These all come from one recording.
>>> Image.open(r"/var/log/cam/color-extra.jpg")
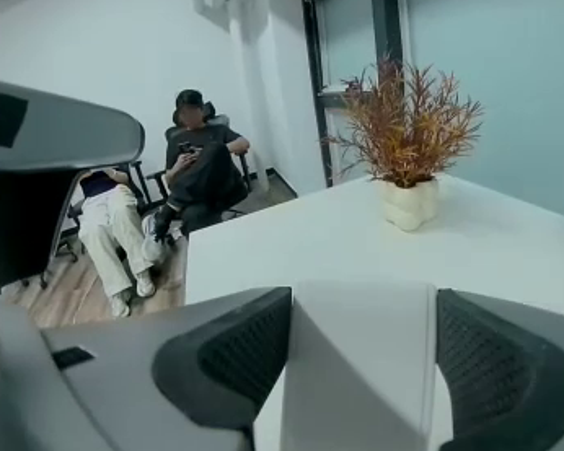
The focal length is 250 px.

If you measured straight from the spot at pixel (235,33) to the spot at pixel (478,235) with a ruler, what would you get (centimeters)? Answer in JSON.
{"answer_cm": 260}
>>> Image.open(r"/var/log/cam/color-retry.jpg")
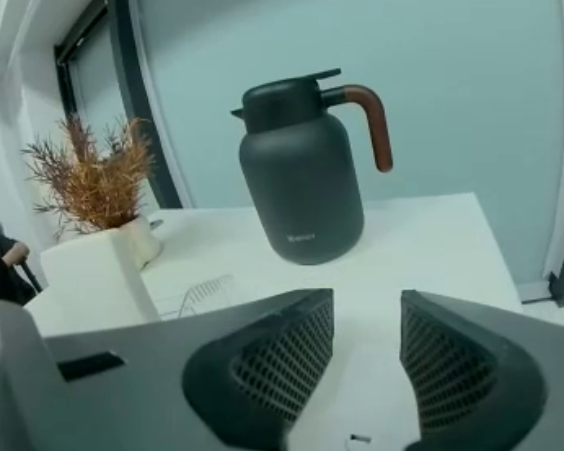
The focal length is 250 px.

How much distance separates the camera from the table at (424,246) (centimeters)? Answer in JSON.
{"answer_cm": 27}
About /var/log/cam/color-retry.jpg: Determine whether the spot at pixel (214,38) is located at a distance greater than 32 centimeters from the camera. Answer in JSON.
{"answer": true}
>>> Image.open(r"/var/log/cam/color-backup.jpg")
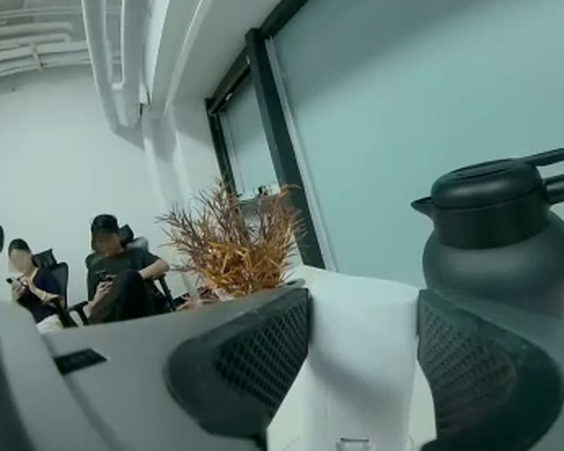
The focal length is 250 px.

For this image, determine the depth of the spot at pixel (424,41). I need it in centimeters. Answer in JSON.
{"answer_cm": 47}
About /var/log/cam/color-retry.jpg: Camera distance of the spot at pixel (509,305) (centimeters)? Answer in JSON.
{"answer_cm": 16}
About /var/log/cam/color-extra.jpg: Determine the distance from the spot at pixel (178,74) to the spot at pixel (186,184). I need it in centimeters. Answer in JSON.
{"answer_cm": 187}
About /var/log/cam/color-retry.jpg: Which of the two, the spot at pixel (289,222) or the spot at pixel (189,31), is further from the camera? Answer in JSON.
{"answer": "spot at pixel (189,31)"}
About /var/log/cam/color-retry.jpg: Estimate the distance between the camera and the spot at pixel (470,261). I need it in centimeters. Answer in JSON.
{"answer_cm": 22}
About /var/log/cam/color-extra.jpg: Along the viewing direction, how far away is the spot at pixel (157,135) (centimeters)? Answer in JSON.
{"answer_cm": 262}
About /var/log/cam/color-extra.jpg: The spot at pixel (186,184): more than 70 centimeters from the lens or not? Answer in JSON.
{"answer": true}
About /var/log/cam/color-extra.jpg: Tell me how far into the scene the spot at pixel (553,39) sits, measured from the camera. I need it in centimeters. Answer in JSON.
{"answer_cm": 26}
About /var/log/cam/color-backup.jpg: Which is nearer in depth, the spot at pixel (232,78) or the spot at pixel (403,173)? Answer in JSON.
{"answer": "spot at pixel (403,173)"}
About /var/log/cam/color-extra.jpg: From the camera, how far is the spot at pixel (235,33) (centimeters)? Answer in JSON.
{"answer_cm": 198}
